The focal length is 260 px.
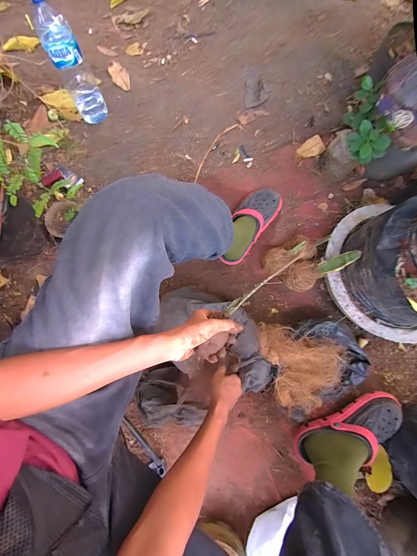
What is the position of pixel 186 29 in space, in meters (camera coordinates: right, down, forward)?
(-0.080, -0.920, 0.980)

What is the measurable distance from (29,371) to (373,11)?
163.0 centimetres

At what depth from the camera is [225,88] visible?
0.92 m

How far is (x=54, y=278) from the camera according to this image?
14.11 inches

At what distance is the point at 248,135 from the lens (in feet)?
2.91

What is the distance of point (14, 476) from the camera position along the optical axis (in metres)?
0.30

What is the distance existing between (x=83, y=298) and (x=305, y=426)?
59.9 centimetres

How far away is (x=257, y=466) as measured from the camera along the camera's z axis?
622 millimetres

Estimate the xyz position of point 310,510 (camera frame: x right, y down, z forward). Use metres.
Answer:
(0.181, 0.411, 0.469)

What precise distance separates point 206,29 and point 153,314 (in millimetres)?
1107

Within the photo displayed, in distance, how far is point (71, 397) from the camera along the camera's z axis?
361 millimetres

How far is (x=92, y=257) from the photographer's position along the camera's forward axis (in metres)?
0.34

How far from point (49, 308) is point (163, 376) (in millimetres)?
371

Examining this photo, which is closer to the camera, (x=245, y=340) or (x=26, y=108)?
(x=245, y=340)

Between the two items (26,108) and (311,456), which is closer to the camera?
(311,456)

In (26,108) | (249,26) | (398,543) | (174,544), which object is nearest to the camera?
(174,544)

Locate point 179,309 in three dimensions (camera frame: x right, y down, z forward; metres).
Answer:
(-0.073, 0.079, 0.669)

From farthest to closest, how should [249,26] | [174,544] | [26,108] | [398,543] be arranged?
[249,26] → [26,108] → [398,543] → [174,544]

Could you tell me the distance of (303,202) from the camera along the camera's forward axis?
32.63 inches

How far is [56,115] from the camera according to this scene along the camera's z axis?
856 mm

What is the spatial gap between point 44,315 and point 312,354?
0.53 m

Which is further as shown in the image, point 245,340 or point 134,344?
point 245,340

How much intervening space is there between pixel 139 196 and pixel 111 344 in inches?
8.58
